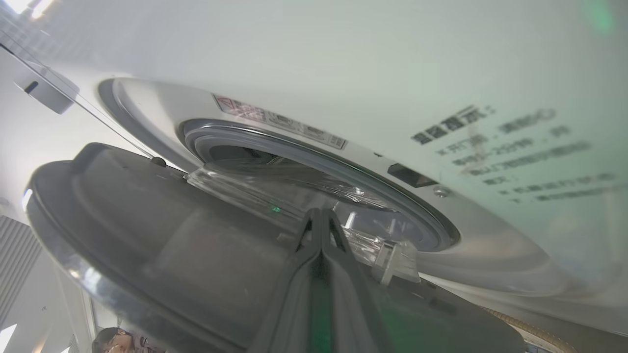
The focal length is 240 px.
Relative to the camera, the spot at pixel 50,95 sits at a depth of twenty-four centimetres.
